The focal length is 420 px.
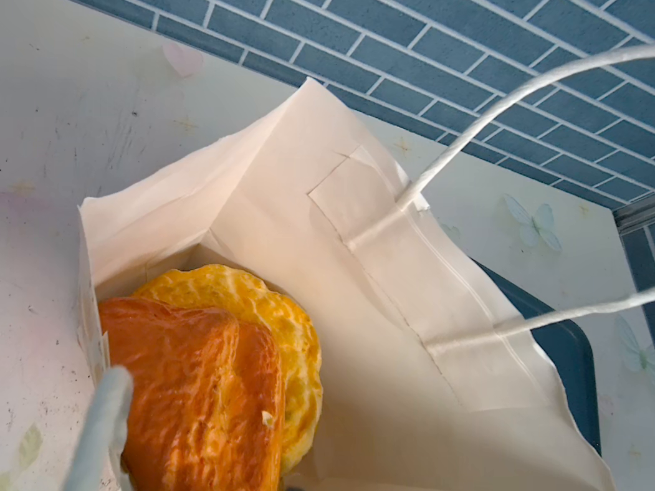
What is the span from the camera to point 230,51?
57.2 cm

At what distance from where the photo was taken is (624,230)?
0.950 m

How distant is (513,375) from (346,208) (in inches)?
3.62

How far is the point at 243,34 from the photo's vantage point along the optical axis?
0.553m

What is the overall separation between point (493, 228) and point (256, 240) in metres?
0.544

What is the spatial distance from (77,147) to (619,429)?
2.524 ft

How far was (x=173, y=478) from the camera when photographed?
0.512 feet

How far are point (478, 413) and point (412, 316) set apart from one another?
0.048 m

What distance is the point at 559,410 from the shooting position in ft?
0.618

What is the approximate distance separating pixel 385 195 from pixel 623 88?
63.5 centimetres

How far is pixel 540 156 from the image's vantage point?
2.642ft

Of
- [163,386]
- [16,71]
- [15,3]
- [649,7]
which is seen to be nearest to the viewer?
[163,386]

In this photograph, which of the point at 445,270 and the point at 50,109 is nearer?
the point at 445,270

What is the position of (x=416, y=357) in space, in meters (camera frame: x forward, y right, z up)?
(0.221, 0.040, -0.052)

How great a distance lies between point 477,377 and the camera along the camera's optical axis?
0.662 feet

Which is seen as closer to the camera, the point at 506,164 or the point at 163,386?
the point at 163,386

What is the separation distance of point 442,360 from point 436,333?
0.014 meters

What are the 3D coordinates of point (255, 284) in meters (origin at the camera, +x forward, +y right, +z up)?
(0.236, -0.042, -0.021)

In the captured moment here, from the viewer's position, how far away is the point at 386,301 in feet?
0.711

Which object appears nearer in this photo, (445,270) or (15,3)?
(445,270)

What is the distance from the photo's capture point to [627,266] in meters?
0.863

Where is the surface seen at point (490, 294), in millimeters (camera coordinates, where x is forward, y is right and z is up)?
(187, 60, -19)

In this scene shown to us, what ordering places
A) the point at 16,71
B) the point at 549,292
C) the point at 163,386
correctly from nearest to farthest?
the point at 163,386 → the point at 16,71 → the point at 549,292
